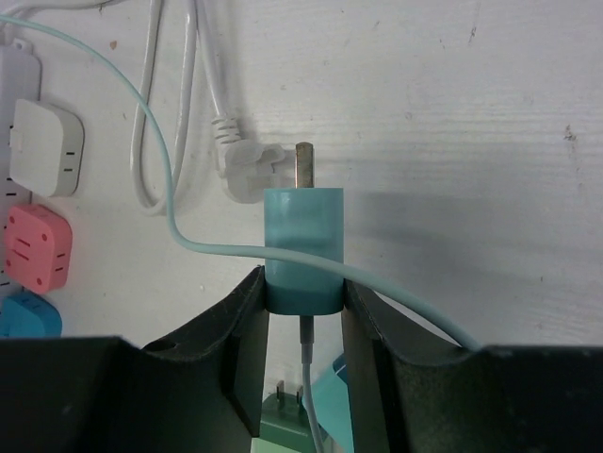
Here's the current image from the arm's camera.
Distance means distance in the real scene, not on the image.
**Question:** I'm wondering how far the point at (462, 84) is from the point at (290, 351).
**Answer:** Around 167 millimeters, point to point.

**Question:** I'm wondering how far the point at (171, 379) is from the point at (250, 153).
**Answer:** Around 156 millimeters, point to point.

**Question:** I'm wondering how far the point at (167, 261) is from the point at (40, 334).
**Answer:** Around 152 millimeters, point to point.

